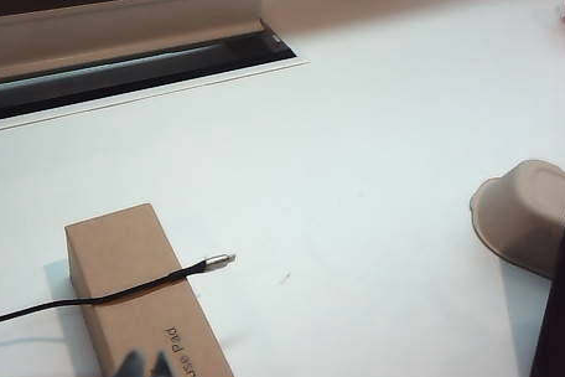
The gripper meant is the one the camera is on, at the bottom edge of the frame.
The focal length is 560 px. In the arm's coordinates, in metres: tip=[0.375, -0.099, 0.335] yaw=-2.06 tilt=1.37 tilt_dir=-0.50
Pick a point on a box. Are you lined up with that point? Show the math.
Box: pixel (119, 249)
Going straight down, the gripper lands: below the picture
Error right in the picture ~ -0.037 m
Error up in the picture ~ 0.207 m
Picture right, in the arm's axes = (cos(yaw), sin(yaw)) = (cos(-2.06), sin(-2.06)) = (-0.470, -0.883)
Picture up, in the arm's axes = (-sin(yaw), cos(yaw)) = (0.883, -0.470)
Move = error right * picture right + error up * picture up = -0.037 * (-0.470, -0.883) + 0.207 * (0.883, -0.470) = (0.200, -0.065) m
New position = tip + move = (0.375, -0.099) + (0.200, -0.065) = (0.575, -0.164) m
Distance to move = sqrt(0.200**2 + (-0.065)**2) = 0.210 m
Lined up (within 0.02 m)? 0.210 >= 0.02, so no
